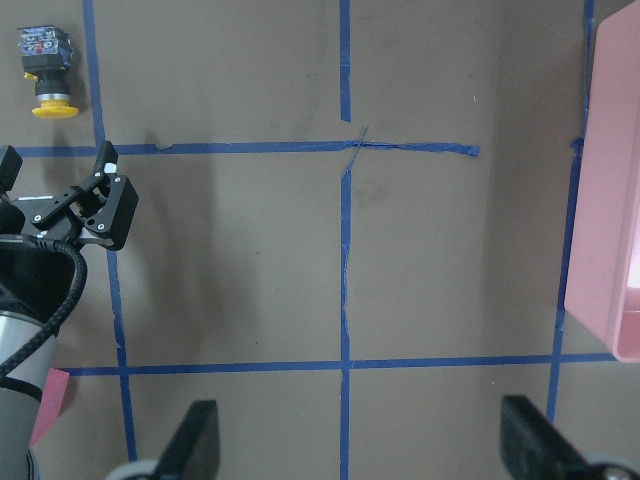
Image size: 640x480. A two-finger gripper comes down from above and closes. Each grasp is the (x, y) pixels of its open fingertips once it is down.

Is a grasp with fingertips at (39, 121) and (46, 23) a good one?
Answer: Yes

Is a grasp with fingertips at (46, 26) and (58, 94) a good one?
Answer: No

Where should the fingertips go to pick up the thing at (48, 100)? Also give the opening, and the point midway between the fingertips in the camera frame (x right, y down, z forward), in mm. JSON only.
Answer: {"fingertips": [[58, 24], [66, 124]], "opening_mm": 90, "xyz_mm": [-244, -157, 436]}

